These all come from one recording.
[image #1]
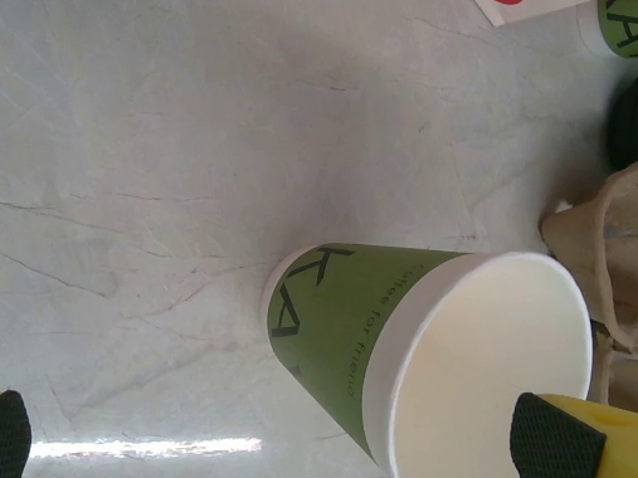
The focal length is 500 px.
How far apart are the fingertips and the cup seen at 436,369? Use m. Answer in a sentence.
From the end effector fingertips to the cup seen at 436,369 it is 0.127m.
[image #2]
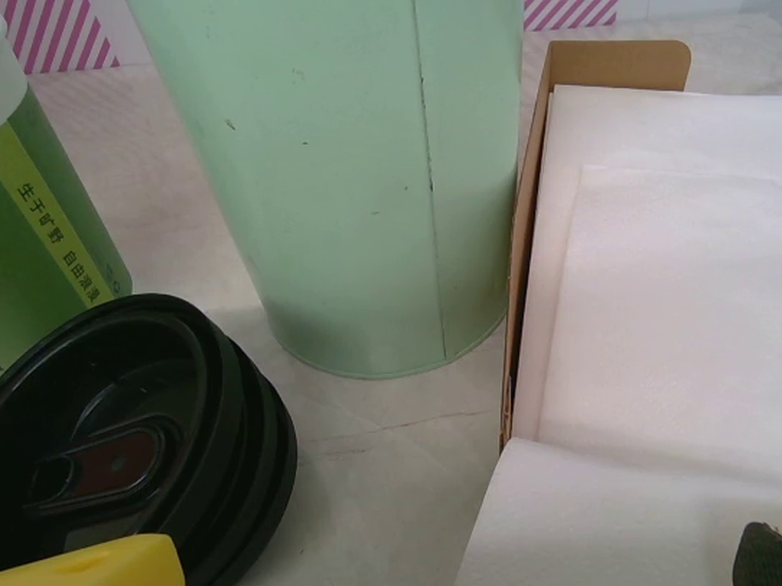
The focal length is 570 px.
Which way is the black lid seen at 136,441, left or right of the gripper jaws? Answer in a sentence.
Relative to the end effector, the black lid seen at 136,441 falls on the left.
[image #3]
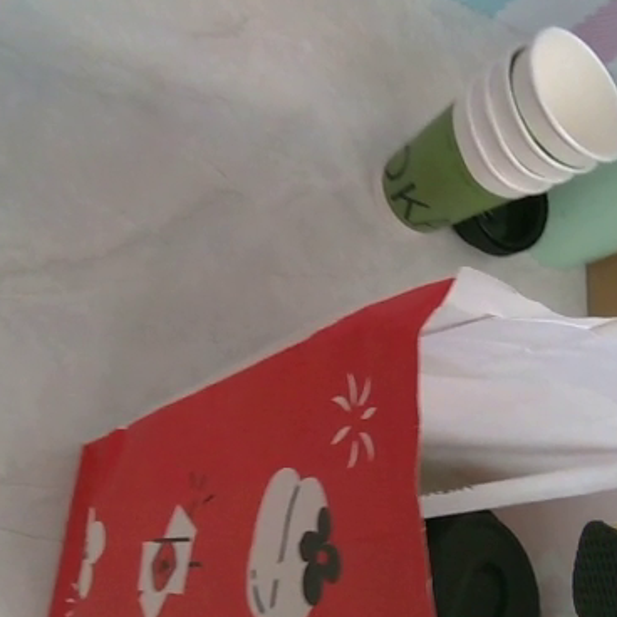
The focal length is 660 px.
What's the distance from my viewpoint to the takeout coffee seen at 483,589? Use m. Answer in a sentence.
The takeout coffee seen at 483,589 is at a depth of 0.287m.
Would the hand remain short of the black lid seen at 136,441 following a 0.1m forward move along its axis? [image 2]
no
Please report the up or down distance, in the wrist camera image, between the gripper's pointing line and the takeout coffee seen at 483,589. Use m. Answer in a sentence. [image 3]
According to the wrist camera, the takeout coffee seen at 483,589 sits relative to the claw's center line at 0.164m down.
